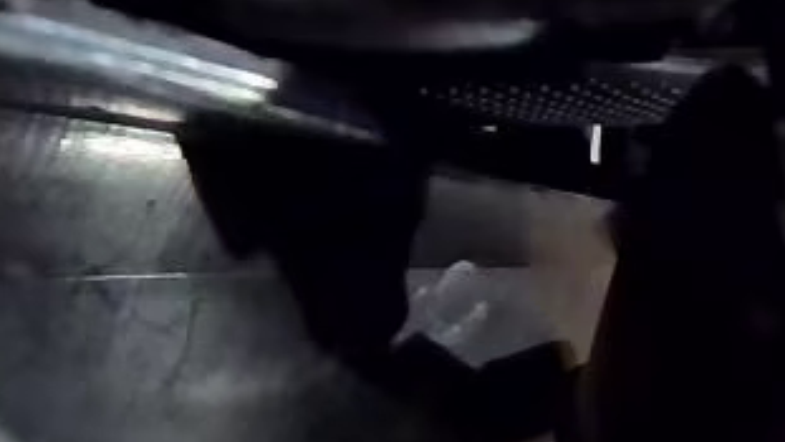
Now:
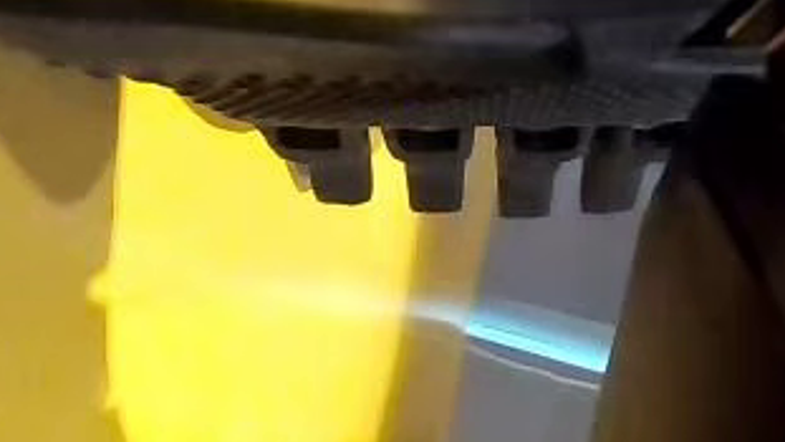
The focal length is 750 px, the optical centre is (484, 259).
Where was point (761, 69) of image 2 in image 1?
on the gripper
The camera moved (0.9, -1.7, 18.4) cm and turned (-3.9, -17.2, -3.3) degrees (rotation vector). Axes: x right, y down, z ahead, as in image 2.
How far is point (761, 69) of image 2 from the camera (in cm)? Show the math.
In image 1: it moves with the camera, so can't triangulate
Estimated depth ≈ 6.1 cm
